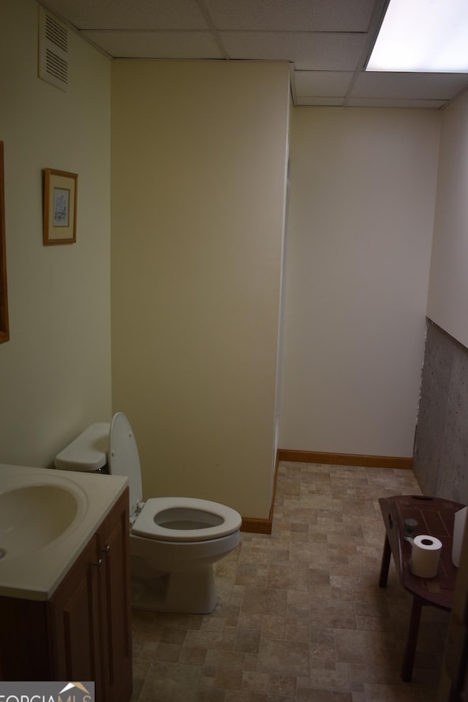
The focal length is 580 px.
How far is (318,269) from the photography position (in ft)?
12.8

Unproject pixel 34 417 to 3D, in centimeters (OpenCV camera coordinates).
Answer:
(-78, 26, 226)

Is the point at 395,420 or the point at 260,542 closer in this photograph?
the point at 260,542

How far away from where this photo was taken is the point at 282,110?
9.31ft

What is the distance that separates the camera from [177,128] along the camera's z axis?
2907 millimetres

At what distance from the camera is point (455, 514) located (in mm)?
2522

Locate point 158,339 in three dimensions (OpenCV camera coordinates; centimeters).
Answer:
(-41, -6, 314)

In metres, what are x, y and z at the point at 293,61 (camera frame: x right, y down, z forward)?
(0.28, -1.39, 2.75)

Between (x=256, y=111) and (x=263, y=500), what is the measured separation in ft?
6.82

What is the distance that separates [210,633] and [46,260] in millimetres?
1726

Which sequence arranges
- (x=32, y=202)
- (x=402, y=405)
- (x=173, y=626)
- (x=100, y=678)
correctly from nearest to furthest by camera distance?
(x=100, y=678) → (x=32, y=202) → (x=173, y=626) → (x=402, y=405)

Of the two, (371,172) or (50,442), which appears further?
(371,172)

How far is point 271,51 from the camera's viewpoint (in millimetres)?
2612

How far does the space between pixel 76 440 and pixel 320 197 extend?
90.7 inches

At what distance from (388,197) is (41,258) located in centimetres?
242

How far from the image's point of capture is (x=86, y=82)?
258 cm

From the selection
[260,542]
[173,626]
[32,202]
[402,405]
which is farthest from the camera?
[402,405]

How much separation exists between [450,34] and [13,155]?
1835 millimetres

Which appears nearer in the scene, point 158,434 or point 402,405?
point 158,434

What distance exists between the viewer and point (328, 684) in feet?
7.43

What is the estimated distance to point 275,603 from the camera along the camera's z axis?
8.92 feet

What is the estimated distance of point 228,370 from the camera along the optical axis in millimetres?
3143

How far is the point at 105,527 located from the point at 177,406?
4.71ft
